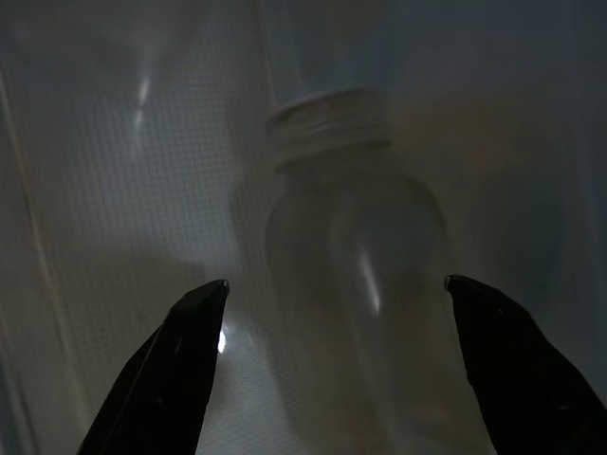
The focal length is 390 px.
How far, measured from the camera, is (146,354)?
0.249ft

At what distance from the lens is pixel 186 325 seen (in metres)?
0.08

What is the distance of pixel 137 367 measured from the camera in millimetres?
73

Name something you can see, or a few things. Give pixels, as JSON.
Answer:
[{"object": "white-capped bottle", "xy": [351, 257]}]

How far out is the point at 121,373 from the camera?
73 millimetres

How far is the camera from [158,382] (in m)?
0.07
